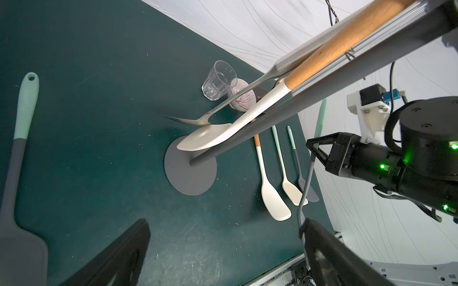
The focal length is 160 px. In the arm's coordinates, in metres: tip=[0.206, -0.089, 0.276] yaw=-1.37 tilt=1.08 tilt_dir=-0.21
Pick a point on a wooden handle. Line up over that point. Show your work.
Wooden handle: pixel (382, 10)
Where the gripper would land: (136, 226)
Error right in the image ≈ 0.062 m
Error up in the image ≈ 0.129 m
Image right, in the arm's axes = (cos(yaw), sin(yaw)) = (cos(-1.37), sin(-1.37)) = (0.199, -0.980)
Image up, in the arm's axes = (-sin(yaw), cos(yaw)) = (0.980, 0.199)
Move = error right × image right + error up × image up = 0.062 × (0.199, -0.980) + 0.129 × (0.980, 0.199) = (0.139, -0.035) m
Goal = tip + move = (0.206, -0.089) + (0.139, -0.035) = (0.345, -0.124) m
Length of the move = √(0.139² + (-0.035)²) = 0.143 m
Lined up before moving (within 0.02 m)? 0.143 ≥ 0.02, so no
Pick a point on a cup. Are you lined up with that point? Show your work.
Cup: pixel (220, 81)
Where the gripper would land: (136, 226)
Error right in the image ≈ 0.117 m
Error up in the image ≈ 0.332 m
Image right, in the arm's axes = (cos(yaw), sin(yaw)) = (cos(-1.37), sin(-1.37)) = (0.199, -0.980)
Image up, in the arm's axes = (-sin(yaw), cos(yaw)) = (0.980, 0.199)
Move = error right × image right + error up × image up = 0.117 × (0.199, -0.980) + 0.332 × (0.980, 0.199) = (0.349, -0.049) m
Goal = tip + move = (0.206, -0.089) + (0.349, -0.049) = (0.555, -0.138) m
Length of the move = √(0.349² + (-0.049)²) = 0.352 m
Lined up (within 0.02 m)? 0.352 ≥ 0.02, so no
